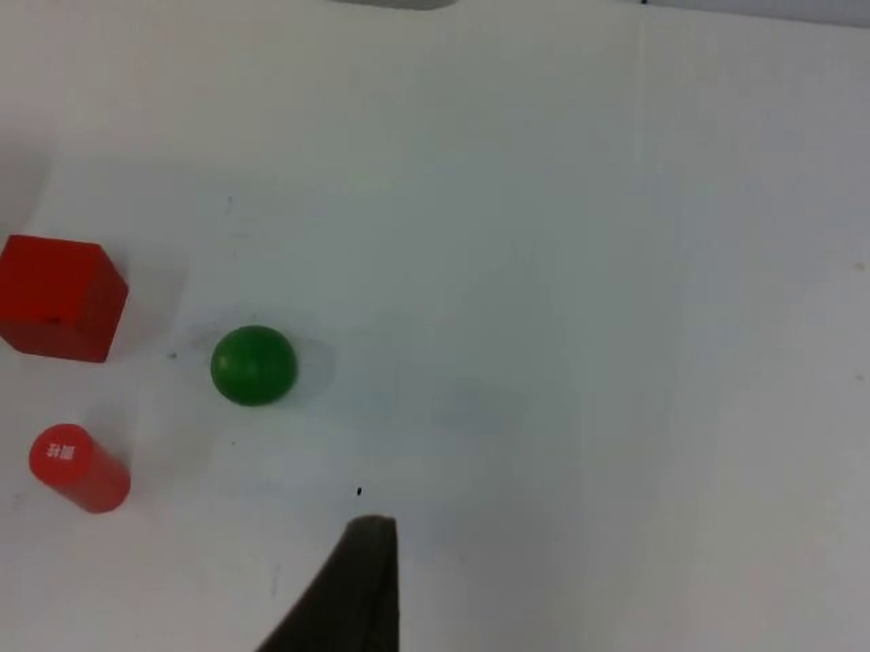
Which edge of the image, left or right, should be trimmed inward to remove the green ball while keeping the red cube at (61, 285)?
right
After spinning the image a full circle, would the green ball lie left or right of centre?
left
